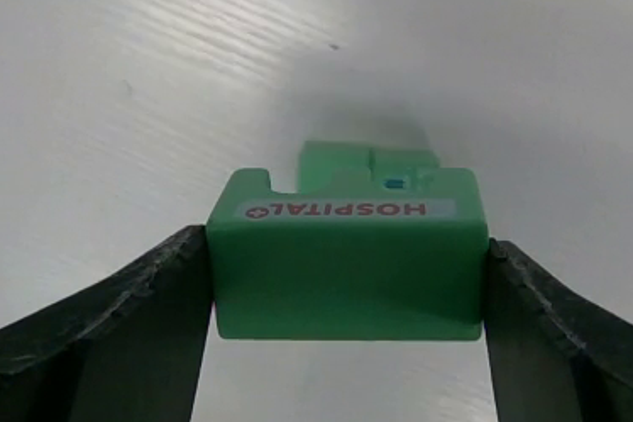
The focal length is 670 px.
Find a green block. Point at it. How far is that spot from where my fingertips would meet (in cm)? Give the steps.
Where the fingertips would meet: pixel (348, 248), depth ≈ 14.9 cm
Green block: pixel (369, 253), depth ≈ 14.0 cm
Forward = object depth − fingertip depth = 14.0 − 14.9 = -0.9 cm
Right of the fingertips ≈ 0.5 cm
Down from the fingertips ≈ 0.0 cm
Distance = √(forward² + right² + down²) = √((-0.9)² + 0.5² + 0.0²) = 1.0 cm
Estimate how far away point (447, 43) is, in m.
0.295
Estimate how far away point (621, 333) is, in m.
0.090
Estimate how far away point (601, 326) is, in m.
0.092
